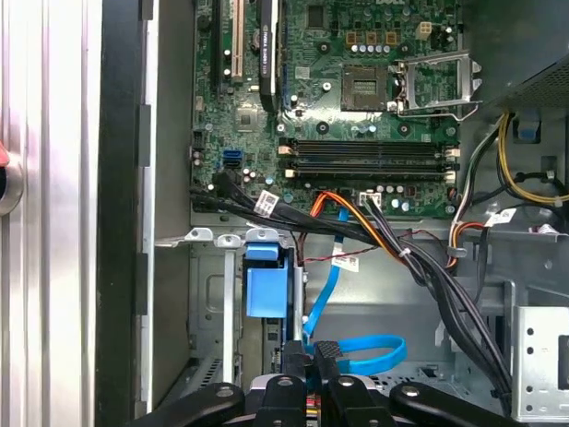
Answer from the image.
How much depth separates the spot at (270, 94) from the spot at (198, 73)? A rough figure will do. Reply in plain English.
Approximately 69 millimeters.
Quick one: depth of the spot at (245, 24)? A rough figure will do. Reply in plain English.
It's 338 millimeters away.
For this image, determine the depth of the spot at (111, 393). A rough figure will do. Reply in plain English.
The spot at (111, 393) sits about 180 millimeters away.
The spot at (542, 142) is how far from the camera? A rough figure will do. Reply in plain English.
It's about 344 millimeters away.
